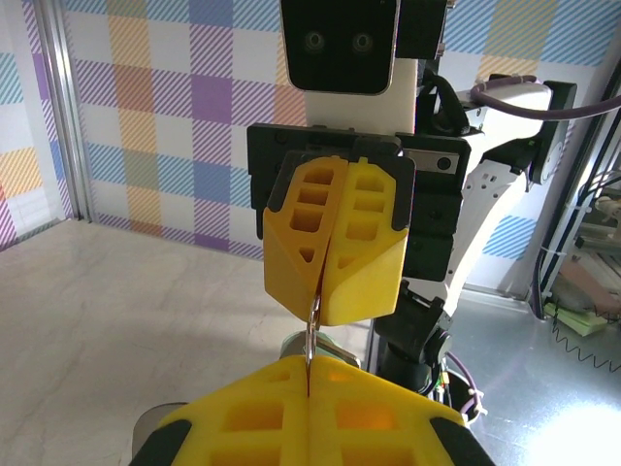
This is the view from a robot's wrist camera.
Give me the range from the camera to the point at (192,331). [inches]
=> 23.0
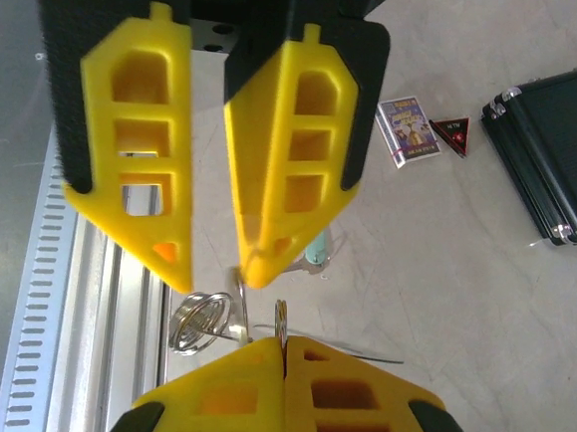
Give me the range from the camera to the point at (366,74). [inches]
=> 3.7
